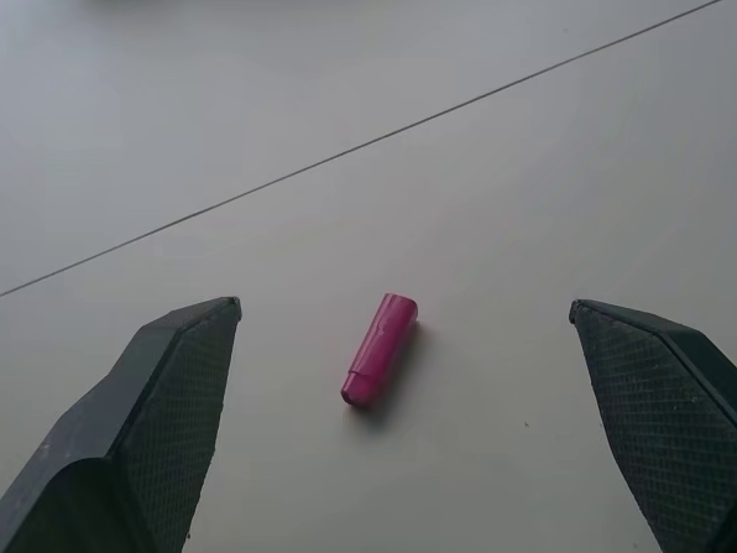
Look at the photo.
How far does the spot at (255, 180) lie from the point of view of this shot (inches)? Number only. 7.7
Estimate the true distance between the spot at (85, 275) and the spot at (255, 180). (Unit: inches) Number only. 2.9
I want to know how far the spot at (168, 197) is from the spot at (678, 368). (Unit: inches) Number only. 7.3
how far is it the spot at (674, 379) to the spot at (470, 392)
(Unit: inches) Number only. 2.7
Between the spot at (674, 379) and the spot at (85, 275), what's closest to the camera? spot at (674, 379)
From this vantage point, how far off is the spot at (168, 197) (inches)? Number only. 7.8
